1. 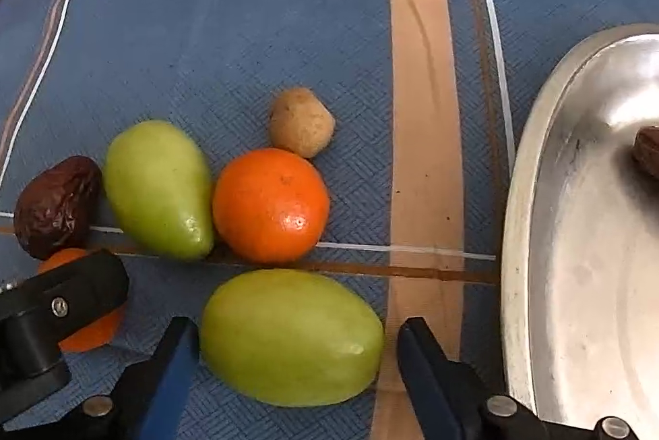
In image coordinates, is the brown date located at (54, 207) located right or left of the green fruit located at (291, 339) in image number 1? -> Left
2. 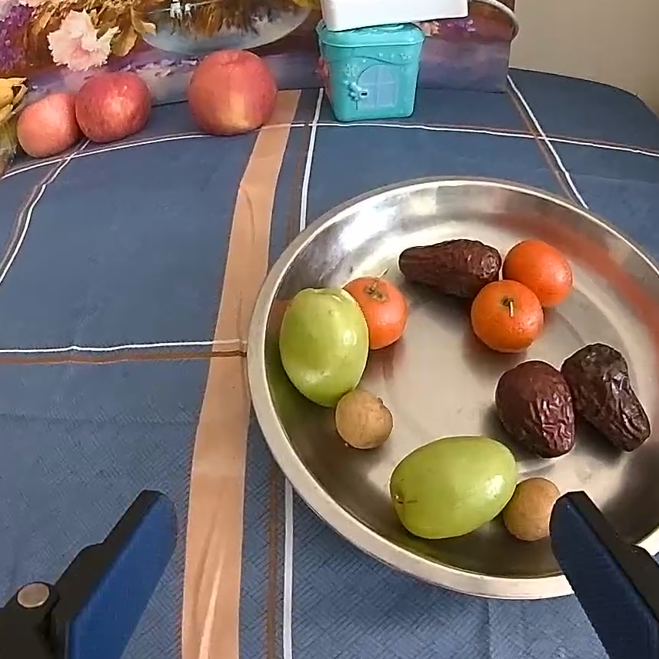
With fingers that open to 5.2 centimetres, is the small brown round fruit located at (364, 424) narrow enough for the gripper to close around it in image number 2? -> Yes
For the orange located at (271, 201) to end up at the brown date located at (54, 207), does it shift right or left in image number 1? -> Left
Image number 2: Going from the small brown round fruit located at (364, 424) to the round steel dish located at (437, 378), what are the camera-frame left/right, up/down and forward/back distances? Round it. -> 4 centimetres right, 2 centimetres up, 4 centimetres forward
